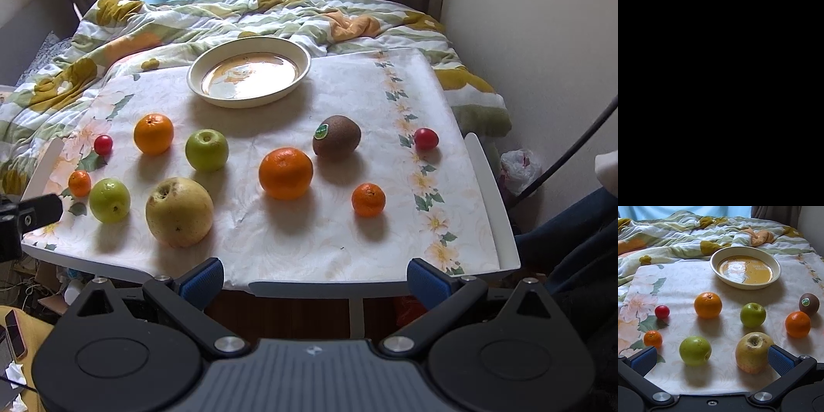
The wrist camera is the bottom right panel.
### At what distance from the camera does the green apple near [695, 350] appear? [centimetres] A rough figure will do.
26 cm.

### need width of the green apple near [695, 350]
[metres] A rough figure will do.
0.05 m.

